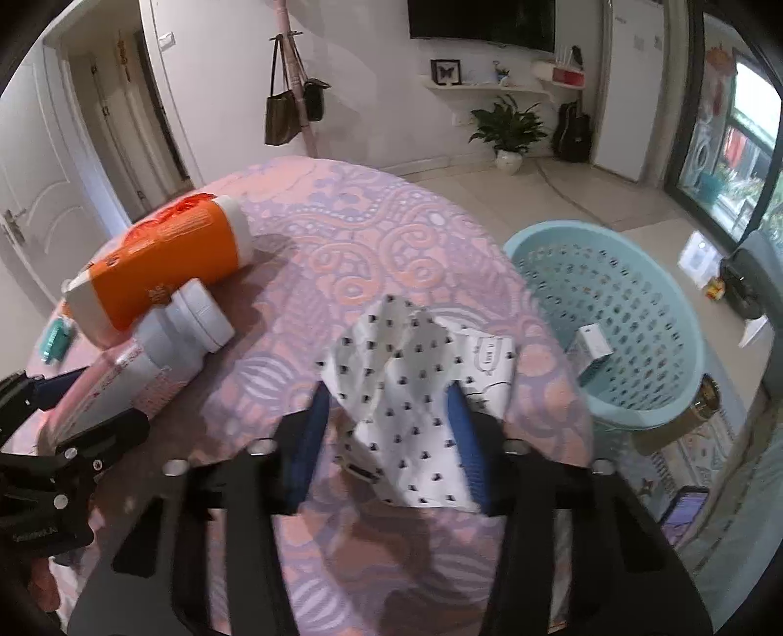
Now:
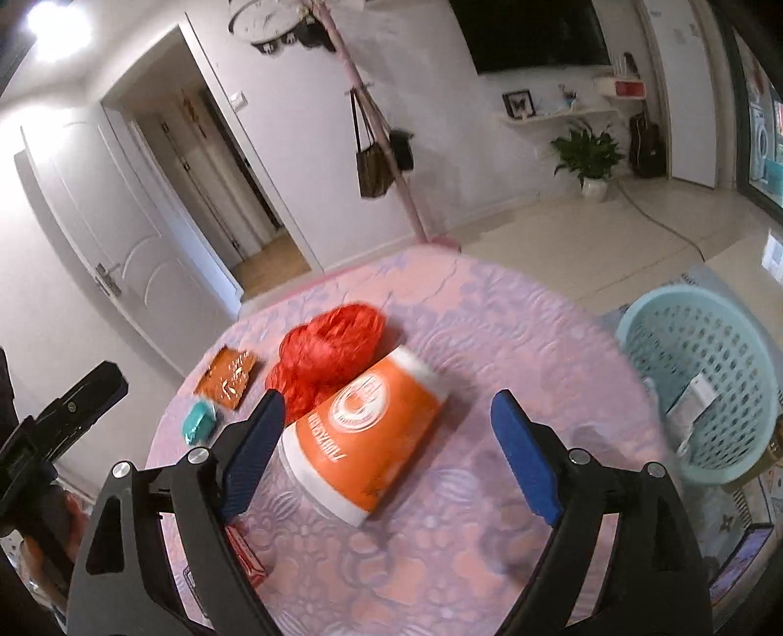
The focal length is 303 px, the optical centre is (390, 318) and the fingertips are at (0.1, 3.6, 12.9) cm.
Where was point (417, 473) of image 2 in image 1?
[225, 367]
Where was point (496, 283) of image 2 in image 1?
[354, 177]
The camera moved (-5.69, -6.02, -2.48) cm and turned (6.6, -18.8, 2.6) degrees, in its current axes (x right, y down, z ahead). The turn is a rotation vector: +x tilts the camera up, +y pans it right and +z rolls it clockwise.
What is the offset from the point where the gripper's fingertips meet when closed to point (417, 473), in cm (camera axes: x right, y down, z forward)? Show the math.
Same point in image 1: (225, 367)
Lens distortion: too large to triangulate
Depth: about 18.9 cm
Right of the camera: about 1.8 cm
Down from the camera: about 10.7 cm
Offset = (right, down, depth) - fingertips = (1.8, 10.7, 18.9) - (0.1, 3.6, 12.9) = (1.7, 7.1, 6.0) cm
Is that point where the fingertips would close? no
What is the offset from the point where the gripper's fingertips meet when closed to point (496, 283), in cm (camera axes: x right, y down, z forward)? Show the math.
Same point in image 1: (354, 177)
Lens distortion: too large to triangulate
Depth: about 28.0 cm
Right of the camera: about 10.3 cm
Down from the camera: about -3.4 cm
Offset = (right, down, depth) - fingertips = (10.3, -3.4, 28.0) - (0.1, 3.6, 12.9) = (10.2, -7.0, 15.1) cm
Is that point where the fingertips would close? no
